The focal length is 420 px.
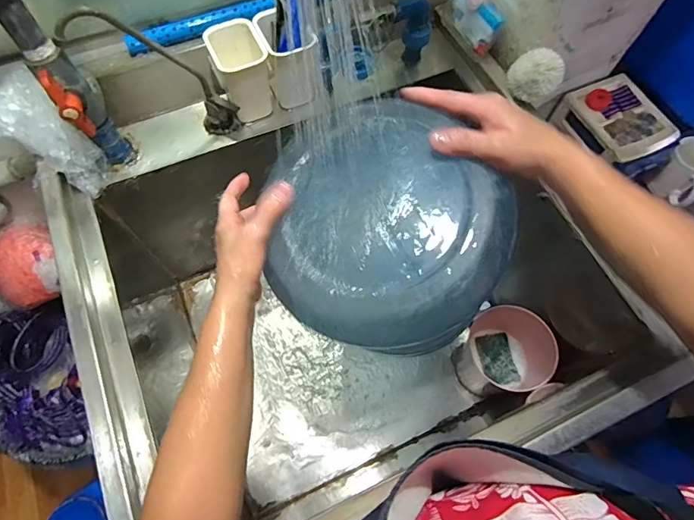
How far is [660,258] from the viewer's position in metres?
0.354

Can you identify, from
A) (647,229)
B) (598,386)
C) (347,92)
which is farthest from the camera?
(347,92)

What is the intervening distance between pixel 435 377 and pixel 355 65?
60.8cm

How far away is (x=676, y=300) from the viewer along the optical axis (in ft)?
1.155

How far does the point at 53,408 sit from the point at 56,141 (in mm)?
505

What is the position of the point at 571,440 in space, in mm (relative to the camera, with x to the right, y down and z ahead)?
(242, 195, 465)

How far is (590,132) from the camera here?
76.6 centimetres

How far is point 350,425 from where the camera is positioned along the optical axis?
2.730 feet

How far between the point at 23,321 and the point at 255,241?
72.5cm

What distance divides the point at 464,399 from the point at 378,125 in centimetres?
63.5

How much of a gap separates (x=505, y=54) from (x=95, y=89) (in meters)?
0.618

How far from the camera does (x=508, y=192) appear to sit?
406 mm

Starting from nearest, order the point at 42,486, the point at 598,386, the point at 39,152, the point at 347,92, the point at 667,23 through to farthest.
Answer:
1. the point at 598,386
2. the point at 39,152
3. the point at 347,92
4. the point at 667,23
5. the point at 42,486

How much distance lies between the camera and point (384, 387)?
0.864m

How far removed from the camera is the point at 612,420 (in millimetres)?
472

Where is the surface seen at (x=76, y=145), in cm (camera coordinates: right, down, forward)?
(-37.1, -15.7, 57.3)

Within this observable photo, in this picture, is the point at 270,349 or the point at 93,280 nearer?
the point at 93,280

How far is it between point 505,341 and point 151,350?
2.405ft

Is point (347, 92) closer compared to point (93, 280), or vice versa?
point (93, 280)

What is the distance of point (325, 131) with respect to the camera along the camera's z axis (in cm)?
43.1

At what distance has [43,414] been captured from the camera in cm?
76.0

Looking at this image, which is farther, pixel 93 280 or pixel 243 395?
pixel 93 280

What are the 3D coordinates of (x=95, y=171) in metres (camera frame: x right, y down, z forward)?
(-0.359, -0.126, 0.600)
